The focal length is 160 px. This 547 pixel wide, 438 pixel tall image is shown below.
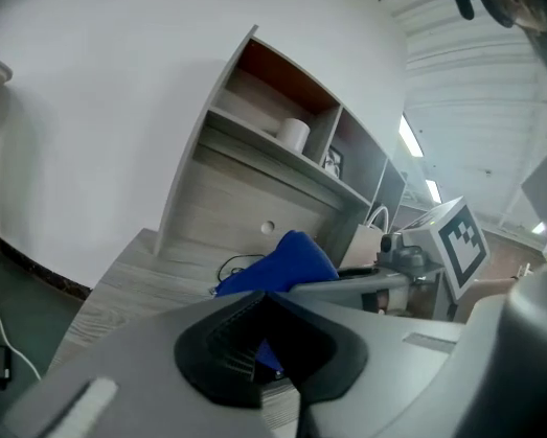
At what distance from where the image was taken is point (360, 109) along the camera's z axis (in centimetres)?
62.8

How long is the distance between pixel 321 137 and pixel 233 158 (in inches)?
10.43

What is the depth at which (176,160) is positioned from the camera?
0.38 m

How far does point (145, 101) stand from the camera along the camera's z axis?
311mm

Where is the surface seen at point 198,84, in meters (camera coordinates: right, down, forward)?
(-0.218, -0.403, 0.350)

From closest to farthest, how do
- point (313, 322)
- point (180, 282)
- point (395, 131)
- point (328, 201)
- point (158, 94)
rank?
point (313, 322) < point (180, 282) < point (158, 94) < point (328, 201) < point (395, 131)

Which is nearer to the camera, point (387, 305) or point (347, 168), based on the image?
point (387, 305)

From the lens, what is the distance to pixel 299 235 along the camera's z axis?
0.581 feet

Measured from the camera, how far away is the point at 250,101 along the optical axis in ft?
1.33

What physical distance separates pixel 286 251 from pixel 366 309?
0.299 ft

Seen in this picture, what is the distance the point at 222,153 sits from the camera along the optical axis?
1.344 ft

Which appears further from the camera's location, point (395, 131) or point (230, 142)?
point (395, 131)

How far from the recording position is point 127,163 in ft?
1.09

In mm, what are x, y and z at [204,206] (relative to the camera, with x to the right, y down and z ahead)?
(-205, -37, 441)

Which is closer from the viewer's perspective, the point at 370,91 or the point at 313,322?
the point at 313,322

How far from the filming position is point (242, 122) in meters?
0.30

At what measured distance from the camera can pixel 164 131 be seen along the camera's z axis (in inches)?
13.71

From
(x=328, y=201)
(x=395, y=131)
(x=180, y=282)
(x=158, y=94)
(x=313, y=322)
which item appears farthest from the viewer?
(x=395, y=131)

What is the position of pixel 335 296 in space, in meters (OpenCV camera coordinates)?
(0.050, 0.062, 0.116)

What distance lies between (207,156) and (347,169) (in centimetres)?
55.7

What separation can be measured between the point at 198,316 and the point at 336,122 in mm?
511

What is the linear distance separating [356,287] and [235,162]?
17.16 inches

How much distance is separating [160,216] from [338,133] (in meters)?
0.68
